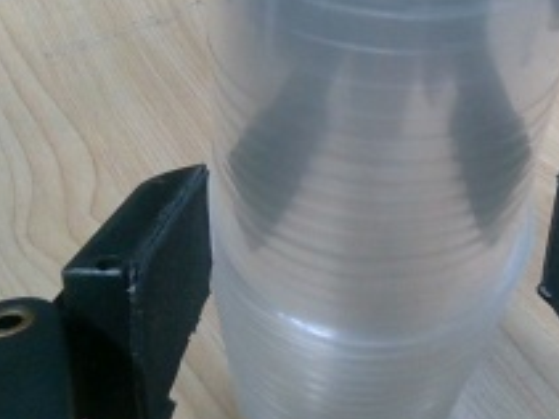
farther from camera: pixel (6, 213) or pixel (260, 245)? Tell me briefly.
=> Pixel (6, 213) is deeper.
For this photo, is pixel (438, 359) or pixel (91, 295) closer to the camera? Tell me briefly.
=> Pixel (91, 295) is nearer.
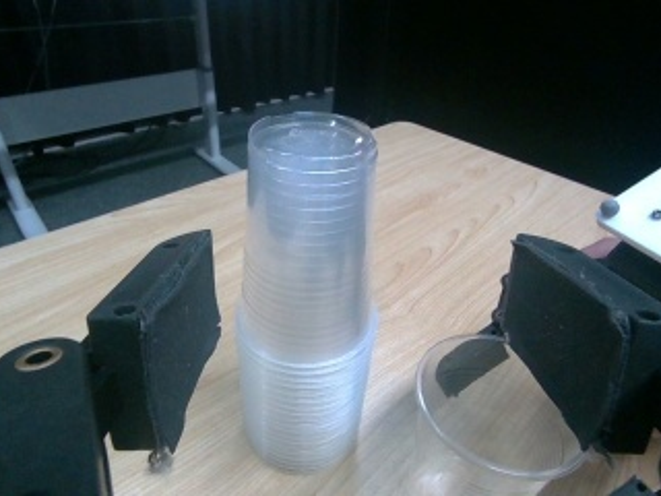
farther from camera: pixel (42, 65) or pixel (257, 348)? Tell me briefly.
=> Pixel (42, 65) is deeper.
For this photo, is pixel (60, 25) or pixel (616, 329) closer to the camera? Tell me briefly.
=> Pixel (616, 329) is nearer.
